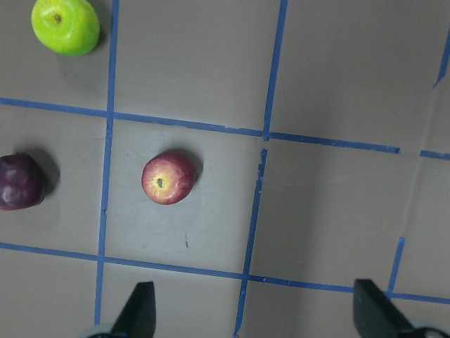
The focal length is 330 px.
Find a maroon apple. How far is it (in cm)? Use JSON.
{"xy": [22, 179], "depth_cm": 46.1}
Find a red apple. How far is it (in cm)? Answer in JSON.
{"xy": [169, 174], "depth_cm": 45.0}
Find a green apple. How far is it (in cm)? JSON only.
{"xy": [66, 24], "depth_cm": 41.3}
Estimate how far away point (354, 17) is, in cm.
46.1
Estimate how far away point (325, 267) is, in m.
0.533
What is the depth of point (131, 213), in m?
0.526
